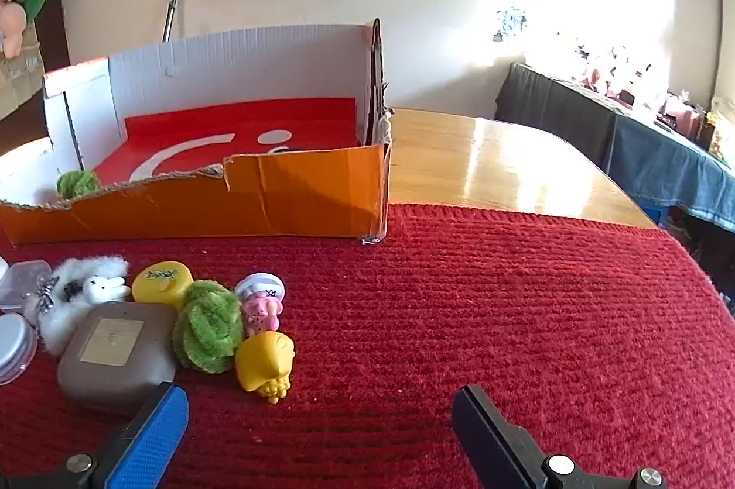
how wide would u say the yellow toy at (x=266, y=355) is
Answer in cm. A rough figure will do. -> I'd say 2 centimeters.
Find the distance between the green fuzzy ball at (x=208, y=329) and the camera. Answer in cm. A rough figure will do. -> The depth is 11 centimeters.
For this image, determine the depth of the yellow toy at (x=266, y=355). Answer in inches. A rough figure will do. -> That's 4 inches.
